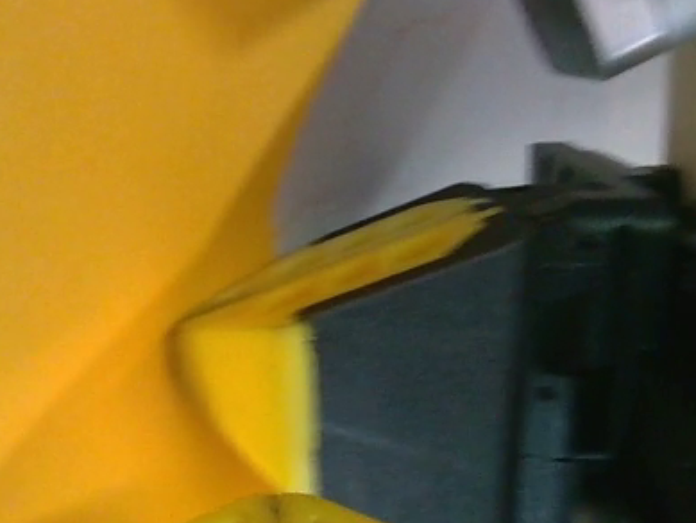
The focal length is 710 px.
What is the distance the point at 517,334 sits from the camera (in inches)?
4.34

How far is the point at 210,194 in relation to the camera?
0.139 metres

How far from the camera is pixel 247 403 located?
0.121 m

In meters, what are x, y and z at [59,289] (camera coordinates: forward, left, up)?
(0.116, 0.049, -0.005)

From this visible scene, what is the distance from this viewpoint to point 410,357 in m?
0.111

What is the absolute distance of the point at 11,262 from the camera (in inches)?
4.24

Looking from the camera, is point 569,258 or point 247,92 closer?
point 569,258

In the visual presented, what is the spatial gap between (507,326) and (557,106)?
0.171m

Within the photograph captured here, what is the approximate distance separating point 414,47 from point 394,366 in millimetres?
102

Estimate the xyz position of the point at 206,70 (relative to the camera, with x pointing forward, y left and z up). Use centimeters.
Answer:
(13.2, 2.7, 3.6)

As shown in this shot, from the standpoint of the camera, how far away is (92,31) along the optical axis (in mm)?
111

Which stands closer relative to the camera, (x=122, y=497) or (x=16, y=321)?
(x=16, y=321)

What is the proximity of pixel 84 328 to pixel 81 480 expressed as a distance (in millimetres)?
30

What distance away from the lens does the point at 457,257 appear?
0.362 ft

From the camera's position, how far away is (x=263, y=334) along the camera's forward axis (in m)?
0.113

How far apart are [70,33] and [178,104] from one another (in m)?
0.025

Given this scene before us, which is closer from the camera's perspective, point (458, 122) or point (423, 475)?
point (423, 475)

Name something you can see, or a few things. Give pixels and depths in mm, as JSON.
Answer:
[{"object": "paper", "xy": [16, 199], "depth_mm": 106}]
